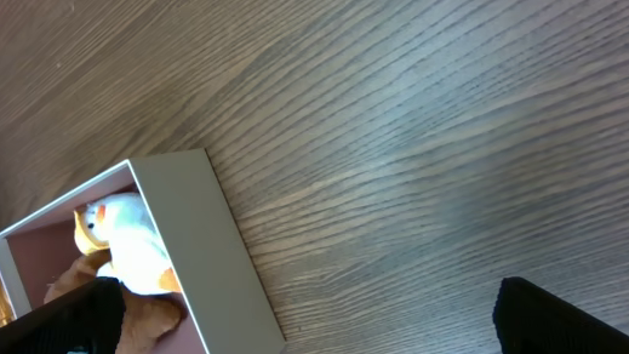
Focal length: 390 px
Q: What's the approach distance from the fingertips to the brown plush at pixel (152, 317) (metres)?
A: approximately 0.194 meters
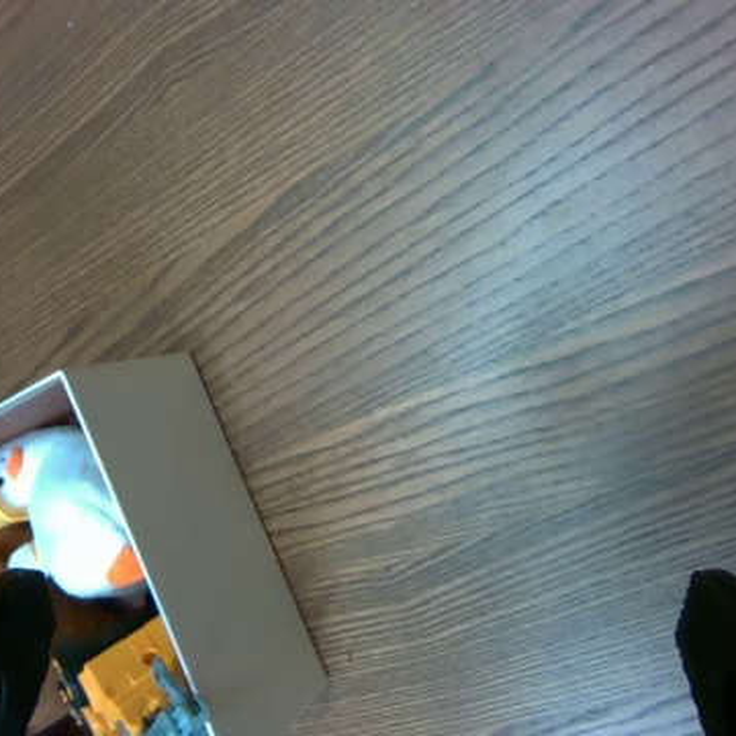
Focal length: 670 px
Q: What's the approach distance from the fingertips to the white plush bird at pixel (41, 483) (metres)?
A: approximately 0.204 meters
